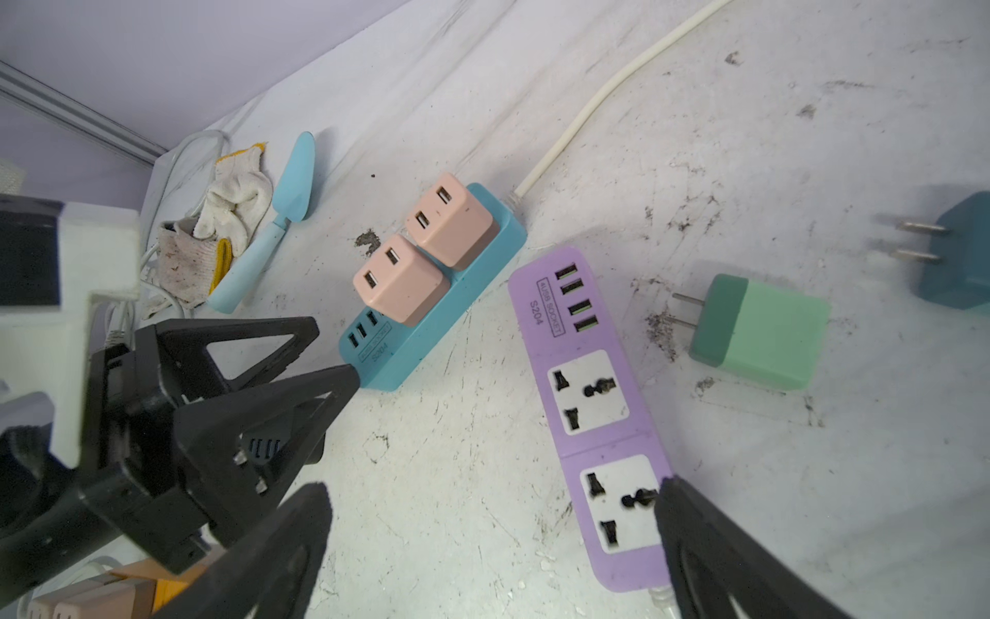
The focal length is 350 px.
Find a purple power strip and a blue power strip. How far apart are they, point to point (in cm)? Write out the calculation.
Purple power strip: pixel (562, 314), depth ~ 19.8 cm
Blue power strip: pixel (383, 346), depth ~ 24.7 cm
Gap in the image plane ~ 11.9 cm
Depth gap = 24.7 - 19.8 = 4.9 cm
Total distance = sqrt(gap in the image plane**2 + depth gap**2) = sqrt(11.9**2 + 4.9**2) = 12.9 cm
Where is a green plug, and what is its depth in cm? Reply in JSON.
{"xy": [761, 325], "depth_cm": 16.0}
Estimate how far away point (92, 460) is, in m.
0.130
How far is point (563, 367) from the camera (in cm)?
19.1
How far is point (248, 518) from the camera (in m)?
0.159
